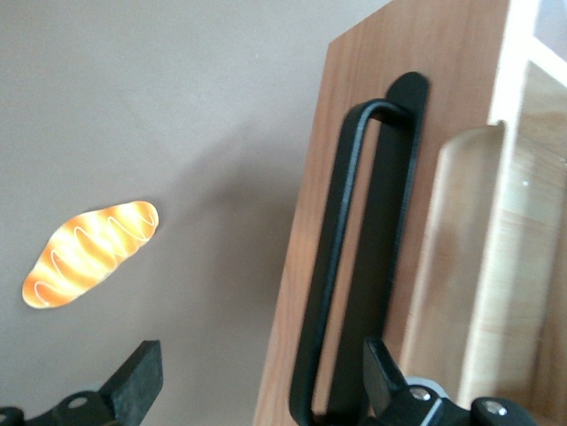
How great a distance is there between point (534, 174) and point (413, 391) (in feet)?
1.048

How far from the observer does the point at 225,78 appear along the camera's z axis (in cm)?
39.8

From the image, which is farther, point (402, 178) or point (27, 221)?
point (27, 221)

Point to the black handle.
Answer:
[345, 267]

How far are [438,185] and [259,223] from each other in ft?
0.954

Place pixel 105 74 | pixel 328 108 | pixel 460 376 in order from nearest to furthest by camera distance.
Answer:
1. pixel 460 376
2. pixel 328 108
3. pixel 105 74

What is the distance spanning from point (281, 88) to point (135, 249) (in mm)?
257

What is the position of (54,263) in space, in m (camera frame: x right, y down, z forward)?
(-0.206, 0.040, 0.304)

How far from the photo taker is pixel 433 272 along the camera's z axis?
6.20 inches

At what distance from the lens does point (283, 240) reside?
44.6 centimetres

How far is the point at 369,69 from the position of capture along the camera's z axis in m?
0.218

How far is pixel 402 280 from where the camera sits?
16.4 centimetres

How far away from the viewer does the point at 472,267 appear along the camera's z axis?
0.148 meters

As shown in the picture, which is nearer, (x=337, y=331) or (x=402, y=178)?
(x=402, y=178)

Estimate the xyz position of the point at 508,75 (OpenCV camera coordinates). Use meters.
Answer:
(0.092, -0.059, 0.142)

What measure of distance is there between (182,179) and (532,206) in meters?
0.362

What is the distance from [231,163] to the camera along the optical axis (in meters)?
0.408

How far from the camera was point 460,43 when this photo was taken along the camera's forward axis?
0.158m
